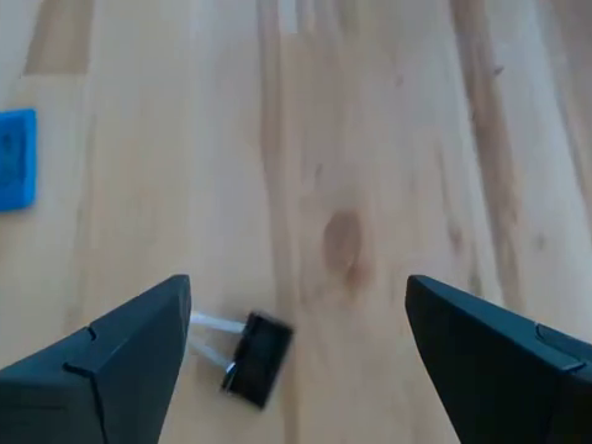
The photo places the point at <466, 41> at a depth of 0.207 m.
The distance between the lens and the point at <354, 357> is 0.165 m.
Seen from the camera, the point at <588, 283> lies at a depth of 0.180 m.
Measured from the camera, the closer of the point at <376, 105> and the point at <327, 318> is the point at <327, 318>.
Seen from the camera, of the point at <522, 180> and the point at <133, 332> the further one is the point at <522, 180>.
